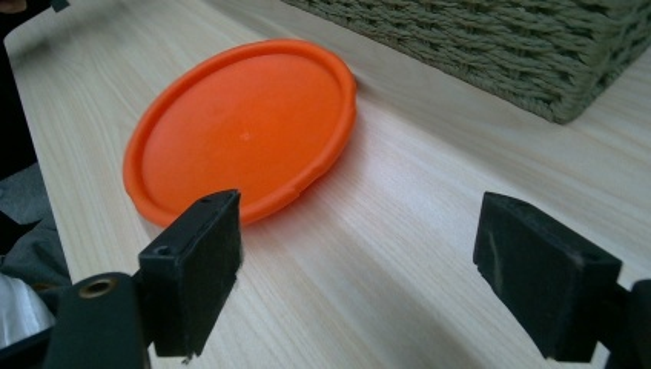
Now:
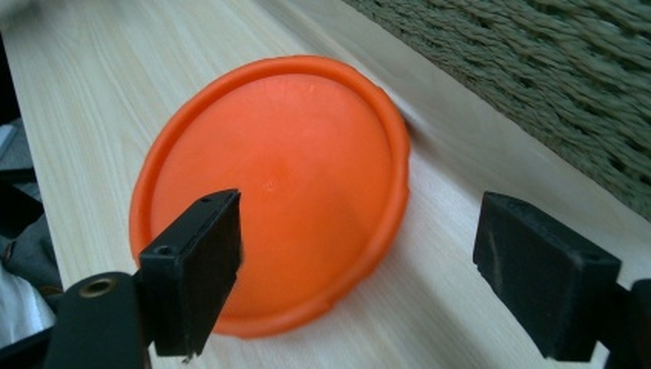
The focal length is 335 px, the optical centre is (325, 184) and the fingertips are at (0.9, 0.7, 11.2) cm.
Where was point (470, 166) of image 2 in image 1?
[406, 101]
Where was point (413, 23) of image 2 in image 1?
[354, 9]
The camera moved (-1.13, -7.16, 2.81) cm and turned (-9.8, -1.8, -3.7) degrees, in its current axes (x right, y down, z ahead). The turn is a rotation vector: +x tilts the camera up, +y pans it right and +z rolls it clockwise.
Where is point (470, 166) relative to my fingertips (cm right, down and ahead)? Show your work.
Match in image 1: (406, 101)
Lens distortion: small
Corrected for the turn = (406, 101) rotated by (9.8, 1.8, 3.7) degrees = (430, 42)
Shift in y = 42 - 166 = -124 px
Pixels from centre = 42 - 184 = -142 px
Depth = (focal length · move down - pixels from centre · move ahead) / shift = (335 · (-7.16) - (-142) · 2.81) / (-124) = (-2398.6 - (-399.02)) / (-124) = -1999.58 / (-124) = 16.1 cm
Right of the camera = (x - centre x) · depth / focal length = (470 - 325) · 16.1 / 335 = 7.0 cm
Down from the camera = (y - centre y) · depth / focal length = (166 - 184) · 16.1 / 335 = -0.9 cm
From the fingertips = (right, down, depth) - fingertips = (7.0, -0.9, 16.1) - (0.9, 0.7, 11.2) = (6.1, -1.6, 4.9) cm
Is that point where the fingertips would close? no
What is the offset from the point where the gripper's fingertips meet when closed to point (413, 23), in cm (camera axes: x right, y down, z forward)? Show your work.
Match in image 1: (354, 9)
Lens distortion: small
Corrected for the turn = (354, 9) rotated by (9.8, 1.8, 3.7) degrees = (383, -70)
Shift in y = -70 - 23 = -93 px
Pixels from centre = -70 - 184 = -254 px
Depth = (focal length · move down - pixels from centre · move ahead) / shift = (335 · (-7.16) - (-254) · 2.81) / (-93) = (-2398.6 - (-713.74)) / (-93) = -1684.86 / (-93) = 18.1 cm
Right of the camera = (x - centre x) · depth / focal length = (413 - 325) · 18.1 / 335 = 4.8 cm
Down from the camera = (y - centre y) · depth / focal length = (23 - 184) · 18.1 / 335 = -8.7 cm
From the fingertips = (right, down, depth) - fingertips = (4.8, -8.7, 18.1) - (0.9, 0.7, 11.2) = (3.9, -9.4, 6.9) cm
Is that point where the fingertips would close? no
